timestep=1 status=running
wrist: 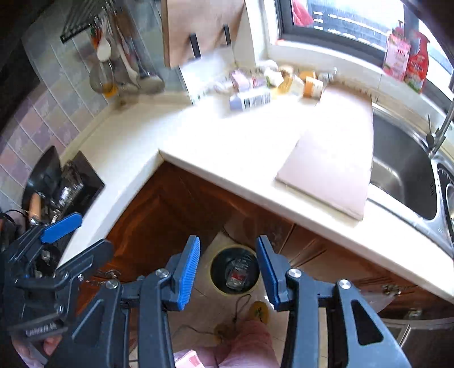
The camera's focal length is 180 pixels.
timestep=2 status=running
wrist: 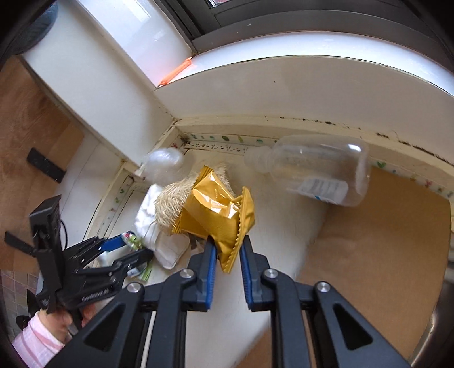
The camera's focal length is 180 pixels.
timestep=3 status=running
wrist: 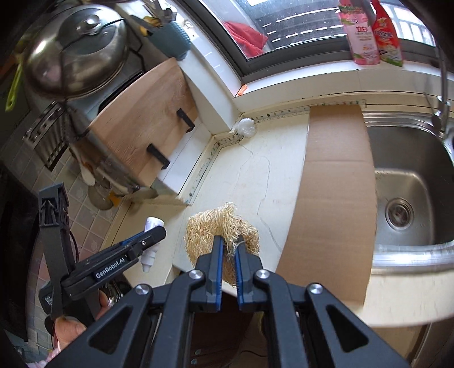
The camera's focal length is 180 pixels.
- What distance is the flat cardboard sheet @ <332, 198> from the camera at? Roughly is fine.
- 29 cm
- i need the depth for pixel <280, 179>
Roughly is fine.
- 39 cm
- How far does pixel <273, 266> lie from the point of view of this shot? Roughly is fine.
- 29 cm
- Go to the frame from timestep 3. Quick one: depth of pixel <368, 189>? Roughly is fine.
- 25 cm
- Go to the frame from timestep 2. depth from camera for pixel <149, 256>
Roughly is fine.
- 19 cm
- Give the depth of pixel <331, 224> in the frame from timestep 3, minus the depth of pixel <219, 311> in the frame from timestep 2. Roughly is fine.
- 12 cm
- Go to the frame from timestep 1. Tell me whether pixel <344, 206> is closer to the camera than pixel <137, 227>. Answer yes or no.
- yes
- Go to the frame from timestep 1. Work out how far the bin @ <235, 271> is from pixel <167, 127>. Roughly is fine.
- 76 cm
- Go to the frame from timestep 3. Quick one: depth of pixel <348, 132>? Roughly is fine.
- 33 cm
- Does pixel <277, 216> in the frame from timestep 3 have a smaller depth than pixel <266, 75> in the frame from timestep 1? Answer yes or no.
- yes
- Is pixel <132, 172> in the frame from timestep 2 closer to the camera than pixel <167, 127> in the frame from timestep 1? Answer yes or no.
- yes
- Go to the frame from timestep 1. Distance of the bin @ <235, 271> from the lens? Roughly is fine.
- 86 cm
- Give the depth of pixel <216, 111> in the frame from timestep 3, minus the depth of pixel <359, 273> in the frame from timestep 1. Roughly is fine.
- 18 cm
